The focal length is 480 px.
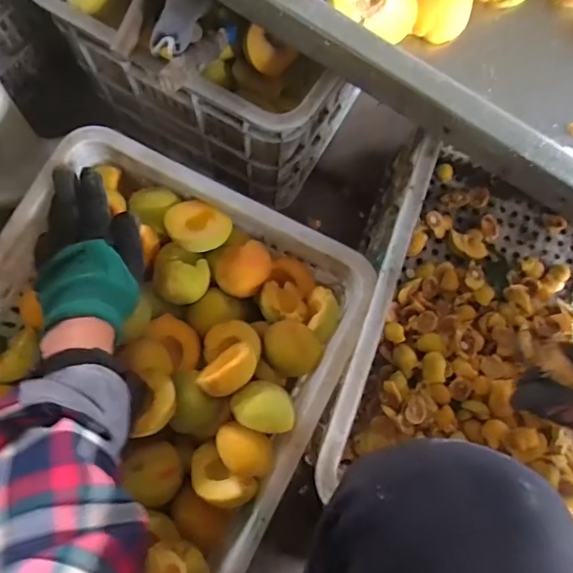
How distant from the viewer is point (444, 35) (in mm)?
376

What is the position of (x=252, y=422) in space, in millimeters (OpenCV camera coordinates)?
(-31, 122, 436)

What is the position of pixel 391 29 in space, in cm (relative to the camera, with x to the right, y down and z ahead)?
(7.4, -18.3, 34.4)

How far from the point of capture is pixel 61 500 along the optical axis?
281 millimetres

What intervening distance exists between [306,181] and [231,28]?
32.9 cm

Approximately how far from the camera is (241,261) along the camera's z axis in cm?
50.4

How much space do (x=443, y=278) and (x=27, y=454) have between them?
600mm

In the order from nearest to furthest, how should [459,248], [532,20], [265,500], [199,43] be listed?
[532,20], [265,500], [199,43], [459,248]

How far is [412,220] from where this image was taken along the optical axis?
48.3 cm

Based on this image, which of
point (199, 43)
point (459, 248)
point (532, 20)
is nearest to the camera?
point (532, 20)

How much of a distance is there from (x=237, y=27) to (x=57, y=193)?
0.866 feet

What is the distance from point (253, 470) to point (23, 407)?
207mm

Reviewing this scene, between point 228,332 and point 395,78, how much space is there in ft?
0.960

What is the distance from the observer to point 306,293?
54.6cm

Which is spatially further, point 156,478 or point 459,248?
point 459,248

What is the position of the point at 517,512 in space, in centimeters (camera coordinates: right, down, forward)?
(10.8, 10.6, 23.2)

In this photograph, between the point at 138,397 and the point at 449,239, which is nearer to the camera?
the point at 138,397

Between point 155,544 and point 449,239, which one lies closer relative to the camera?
point 155,544

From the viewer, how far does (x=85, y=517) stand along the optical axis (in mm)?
288

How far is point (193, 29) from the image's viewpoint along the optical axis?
48.5 cm

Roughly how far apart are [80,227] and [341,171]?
1.558ft

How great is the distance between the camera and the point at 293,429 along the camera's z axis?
45.6 cm

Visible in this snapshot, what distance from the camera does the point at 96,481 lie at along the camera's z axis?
302 mm
